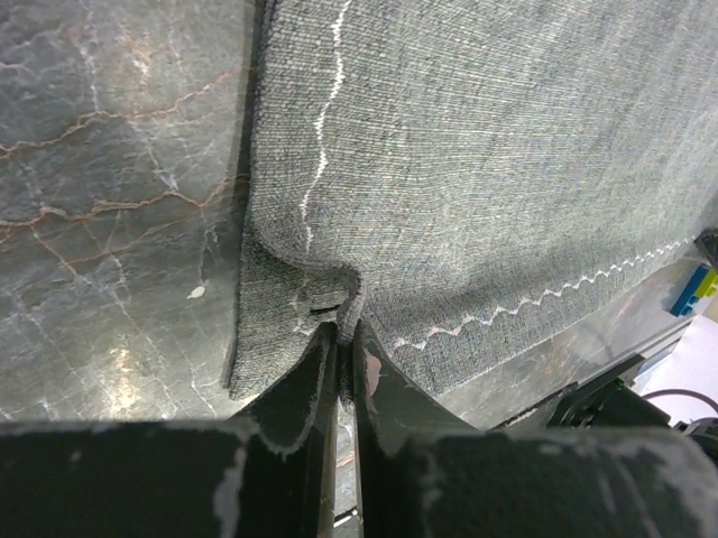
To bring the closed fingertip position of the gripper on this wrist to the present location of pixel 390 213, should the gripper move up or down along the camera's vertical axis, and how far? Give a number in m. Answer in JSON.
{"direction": "up", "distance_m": 0.038}

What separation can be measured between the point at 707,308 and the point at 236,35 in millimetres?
626

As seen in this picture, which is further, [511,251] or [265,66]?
[511,251]

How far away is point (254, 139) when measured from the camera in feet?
0.385

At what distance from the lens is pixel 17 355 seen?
0.351 feet

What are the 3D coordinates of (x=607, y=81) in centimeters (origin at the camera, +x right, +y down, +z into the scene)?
(10.7, -8.1, 20.9)

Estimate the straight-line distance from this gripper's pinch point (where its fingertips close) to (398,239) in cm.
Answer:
4.2

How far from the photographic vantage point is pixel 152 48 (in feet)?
0.310

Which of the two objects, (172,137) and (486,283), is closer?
(172,137)

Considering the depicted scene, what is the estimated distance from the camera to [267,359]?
0.160m

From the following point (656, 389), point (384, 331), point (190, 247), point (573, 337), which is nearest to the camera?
point (190, 247)

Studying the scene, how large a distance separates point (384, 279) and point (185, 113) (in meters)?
0.095

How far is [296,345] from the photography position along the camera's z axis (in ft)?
0.545

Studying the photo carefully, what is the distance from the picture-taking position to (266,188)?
0.413 ft

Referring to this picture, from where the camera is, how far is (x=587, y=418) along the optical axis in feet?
1.598

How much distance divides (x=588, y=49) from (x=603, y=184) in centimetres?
8.9

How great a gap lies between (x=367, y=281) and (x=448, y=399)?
0.133m

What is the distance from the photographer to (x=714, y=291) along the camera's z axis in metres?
0.545

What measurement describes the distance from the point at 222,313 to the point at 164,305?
0.018 m

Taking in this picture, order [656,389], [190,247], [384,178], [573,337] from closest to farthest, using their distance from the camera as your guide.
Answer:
[190,247] → [384,178] → [573,337] → [656,389]

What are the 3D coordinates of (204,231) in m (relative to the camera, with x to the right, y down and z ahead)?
(-0.039, -0.010, 0.122)

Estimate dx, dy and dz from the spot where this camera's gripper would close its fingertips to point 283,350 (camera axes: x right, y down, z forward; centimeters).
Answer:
(-2.1, 0.8, 1.4)

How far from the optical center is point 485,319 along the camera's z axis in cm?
24.1

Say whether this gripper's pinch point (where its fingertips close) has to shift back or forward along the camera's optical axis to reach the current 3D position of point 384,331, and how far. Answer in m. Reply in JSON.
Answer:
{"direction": "forward", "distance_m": 0.041}

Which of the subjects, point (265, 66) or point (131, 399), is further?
point (131, 399)

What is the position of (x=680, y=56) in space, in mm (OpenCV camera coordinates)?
(159, -105, 241)

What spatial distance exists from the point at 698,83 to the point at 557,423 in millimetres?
307
